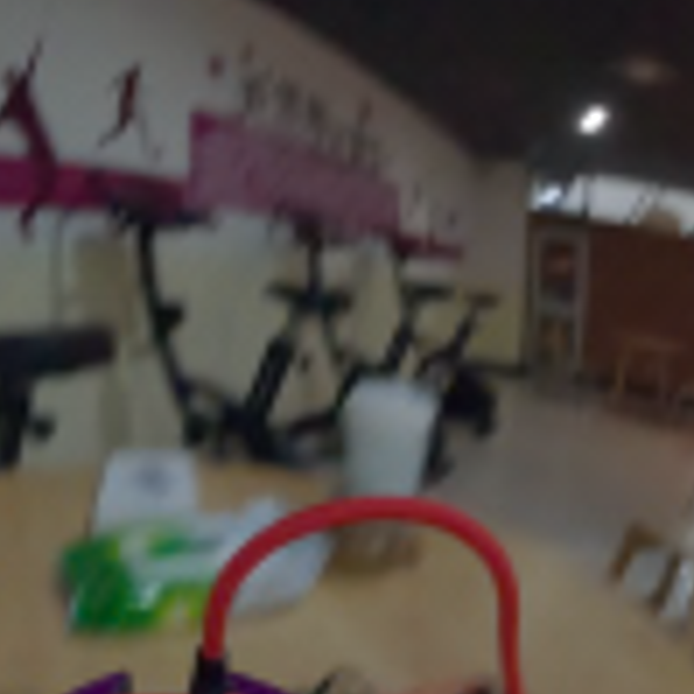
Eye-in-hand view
- Which is further into the scene, the surface at (94, 241) or the surface at (136, 620)?
(1) the surface at (94, 241) (2) the surface at (136, 620)
- (1)
- How far away from the viewer does the surface at (108, 31) sit?
(1) 227 cm (2) 141 cm (3) 88 cm
- (1)
- Can you tell how far the surface at (115, 262) is from the camera?
(1) 156 cm (2) 244 cm
- (2)
- Depth reading at the surface at (101, 185)?
(1) 221 cm (2) 126 cm (3) 387 cm
- (1)
